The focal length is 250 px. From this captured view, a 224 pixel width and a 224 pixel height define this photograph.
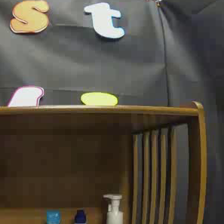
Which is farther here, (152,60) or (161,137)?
(152,60)

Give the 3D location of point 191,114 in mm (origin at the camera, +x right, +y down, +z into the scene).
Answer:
(138, -1, 414)

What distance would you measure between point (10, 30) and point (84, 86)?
541 millimetres

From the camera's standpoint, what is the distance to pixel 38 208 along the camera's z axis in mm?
676

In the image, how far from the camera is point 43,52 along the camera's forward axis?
47.60 inches

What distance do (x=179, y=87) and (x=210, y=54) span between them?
27.0cm

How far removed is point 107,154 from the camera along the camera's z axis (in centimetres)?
77.5

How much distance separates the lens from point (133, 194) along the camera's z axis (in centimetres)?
74.1

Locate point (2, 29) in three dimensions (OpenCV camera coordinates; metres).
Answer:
(-0.545, -0.541, 1.186)

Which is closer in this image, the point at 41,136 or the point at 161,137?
the point at 161,137

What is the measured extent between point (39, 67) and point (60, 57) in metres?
0.13

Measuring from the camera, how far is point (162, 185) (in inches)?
20.91

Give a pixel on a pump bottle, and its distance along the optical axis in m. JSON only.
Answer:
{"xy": [114, 218], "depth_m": 0.633}

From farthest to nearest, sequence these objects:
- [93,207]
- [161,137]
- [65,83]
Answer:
[65,83] > [93,207] > [161,137]

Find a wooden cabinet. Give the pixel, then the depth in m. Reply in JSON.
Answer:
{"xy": [39, 205], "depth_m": 0.679}

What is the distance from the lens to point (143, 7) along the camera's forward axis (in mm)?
1546

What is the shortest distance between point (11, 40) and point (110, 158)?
2.917 feet

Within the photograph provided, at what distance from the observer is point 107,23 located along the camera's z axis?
1.40 meters

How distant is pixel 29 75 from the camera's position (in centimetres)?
113.7
